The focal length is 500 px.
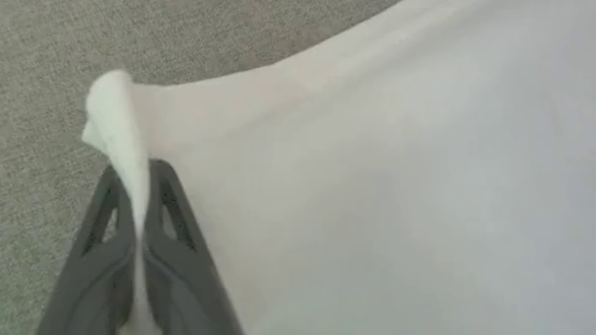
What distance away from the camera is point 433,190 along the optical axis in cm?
17.3

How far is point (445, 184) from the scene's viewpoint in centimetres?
17.5

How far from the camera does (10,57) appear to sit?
0.462ft

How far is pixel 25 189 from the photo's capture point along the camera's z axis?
127mm

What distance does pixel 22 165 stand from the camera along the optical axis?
0.128 m

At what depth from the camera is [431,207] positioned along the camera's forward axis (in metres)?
0.171

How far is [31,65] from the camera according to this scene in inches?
5.56

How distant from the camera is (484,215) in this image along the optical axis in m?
0.174

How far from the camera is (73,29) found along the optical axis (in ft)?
0.494
